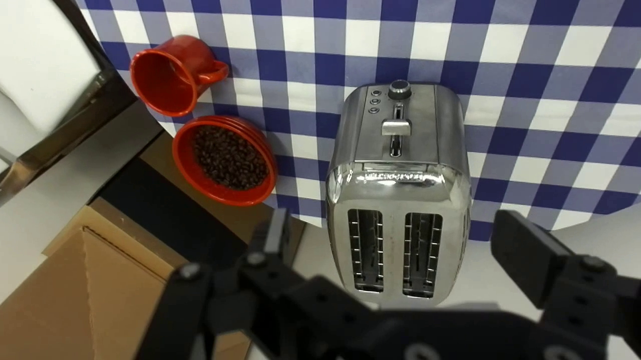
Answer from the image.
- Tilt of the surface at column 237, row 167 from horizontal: 4°
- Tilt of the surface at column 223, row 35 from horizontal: 0°
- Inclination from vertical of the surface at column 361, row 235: 51°
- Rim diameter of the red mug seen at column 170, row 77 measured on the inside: 80 mm
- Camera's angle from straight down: 41°
